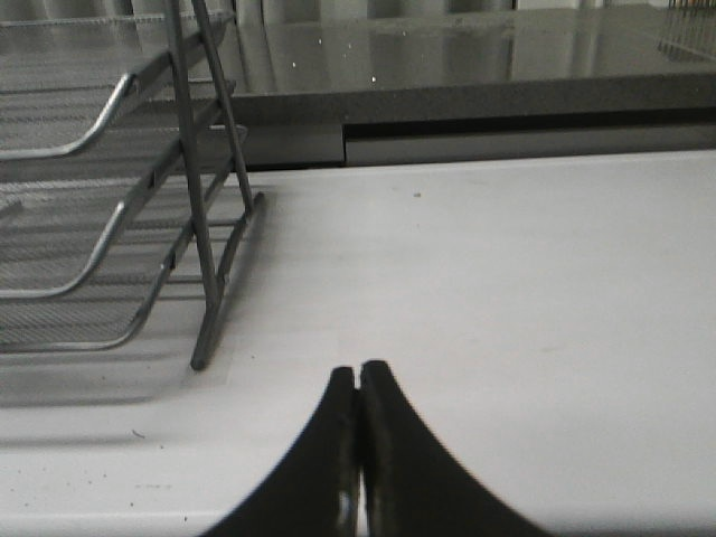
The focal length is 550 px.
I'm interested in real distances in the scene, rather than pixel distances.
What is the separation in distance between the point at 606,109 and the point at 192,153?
510 mm

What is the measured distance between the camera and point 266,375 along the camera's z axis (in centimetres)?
37.8

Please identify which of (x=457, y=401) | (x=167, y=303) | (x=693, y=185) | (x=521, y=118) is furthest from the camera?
(x=521, y=118)

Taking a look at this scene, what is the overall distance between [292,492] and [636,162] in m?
0.695

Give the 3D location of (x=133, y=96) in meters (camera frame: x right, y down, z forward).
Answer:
(-0.127, -0.092, 0.319)

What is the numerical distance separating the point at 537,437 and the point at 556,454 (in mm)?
14

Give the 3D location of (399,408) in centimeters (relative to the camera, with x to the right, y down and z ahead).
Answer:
(0.8, 2.5, 9.2)

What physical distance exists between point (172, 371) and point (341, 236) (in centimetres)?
21.9

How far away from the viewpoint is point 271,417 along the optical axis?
0.345 meters

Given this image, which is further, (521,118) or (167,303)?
(521,118)

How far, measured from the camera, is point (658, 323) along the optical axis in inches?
15.89

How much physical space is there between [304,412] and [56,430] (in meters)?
0.153

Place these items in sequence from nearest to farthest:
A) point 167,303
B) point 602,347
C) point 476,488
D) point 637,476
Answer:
point 476,488 < point 637,476 < point 602,347 < point 167,303

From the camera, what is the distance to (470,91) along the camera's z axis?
65.4 centimetres

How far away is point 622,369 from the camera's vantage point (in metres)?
0.364

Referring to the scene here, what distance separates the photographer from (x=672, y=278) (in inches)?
17.81

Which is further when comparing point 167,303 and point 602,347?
point 167,303

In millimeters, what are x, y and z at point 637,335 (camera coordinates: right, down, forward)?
(200, 56, 394)

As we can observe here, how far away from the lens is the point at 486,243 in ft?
1.694

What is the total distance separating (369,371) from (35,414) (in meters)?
0.333

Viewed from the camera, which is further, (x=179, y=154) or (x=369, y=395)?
(x=179, y=154)

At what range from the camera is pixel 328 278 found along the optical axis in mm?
479

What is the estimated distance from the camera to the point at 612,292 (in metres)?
0.439
